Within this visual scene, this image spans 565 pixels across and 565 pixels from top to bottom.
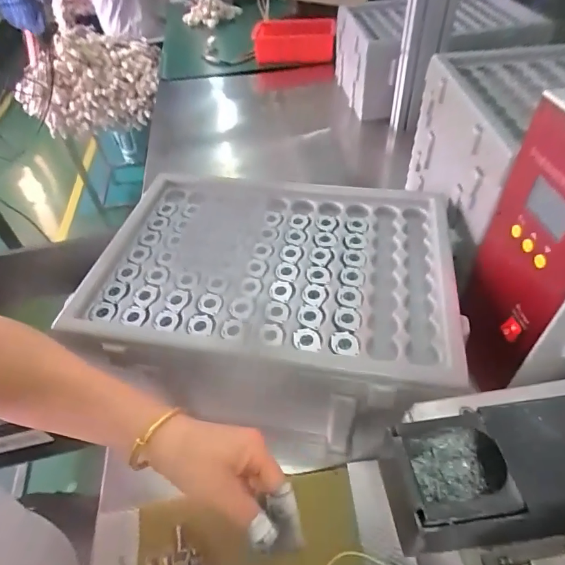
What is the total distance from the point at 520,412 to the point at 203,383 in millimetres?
285

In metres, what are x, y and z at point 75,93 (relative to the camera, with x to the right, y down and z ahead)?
(-0.752, -0.687, 1.482)

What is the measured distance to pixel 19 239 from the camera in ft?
3.81

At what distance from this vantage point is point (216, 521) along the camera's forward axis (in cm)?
35.2

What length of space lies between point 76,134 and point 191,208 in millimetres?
1483

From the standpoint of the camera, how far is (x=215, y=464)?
291mm

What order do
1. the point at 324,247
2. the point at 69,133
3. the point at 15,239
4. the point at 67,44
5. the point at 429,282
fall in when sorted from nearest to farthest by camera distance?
the point at 429,282
the point at 324,247
the point at 15,239
the point at 67,44
the point at 69,133

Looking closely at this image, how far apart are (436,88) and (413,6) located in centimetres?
44.4

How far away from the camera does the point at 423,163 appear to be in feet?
2.19

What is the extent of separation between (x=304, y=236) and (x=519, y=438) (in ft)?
1.09

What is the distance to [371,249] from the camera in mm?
486

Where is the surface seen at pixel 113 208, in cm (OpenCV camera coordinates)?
(-96.8, -42.5, 233.8)

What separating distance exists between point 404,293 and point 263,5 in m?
1.51

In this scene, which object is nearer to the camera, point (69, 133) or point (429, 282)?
point (429, 282)

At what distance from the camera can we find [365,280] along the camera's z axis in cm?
44.7

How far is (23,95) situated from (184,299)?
5.467 feet

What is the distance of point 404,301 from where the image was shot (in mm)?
427

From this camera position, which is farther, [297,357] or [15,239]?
[15,239]

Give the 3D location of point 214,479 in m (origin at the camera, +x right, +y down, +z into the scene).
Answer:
(-0.048, 0.141, 0.291)

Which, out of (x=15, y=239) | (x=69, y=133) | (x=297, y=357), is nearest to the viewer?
(x=297, y=357)

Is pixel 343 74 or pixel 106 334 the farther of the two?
pixel 343 74

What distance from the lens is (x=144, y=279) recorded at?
45.7 cm

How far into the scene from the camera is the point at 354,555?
327 mm
